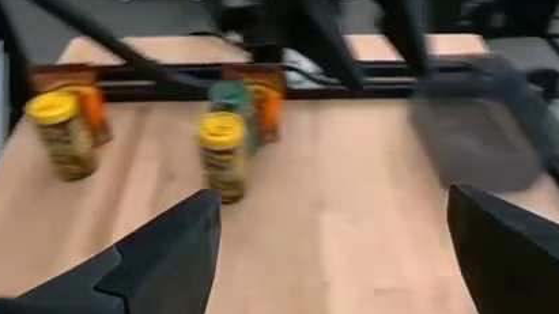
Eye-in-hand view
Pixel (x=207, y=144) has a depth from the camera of 46.0 centimeters.
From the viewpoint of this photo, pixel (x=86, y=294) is 6.0 centimeters away.
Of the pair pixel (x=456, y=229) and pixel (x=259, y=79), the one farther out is pixel (x=259, y=79).
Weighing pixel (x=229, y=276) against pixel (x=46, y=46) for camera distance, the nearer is pixel (x=229, y=276).
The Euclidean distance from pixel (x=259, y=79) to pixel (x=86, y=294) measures 49.6 centimeters.
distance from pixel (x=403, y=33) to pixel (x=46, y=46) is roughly 234.9 centimeters
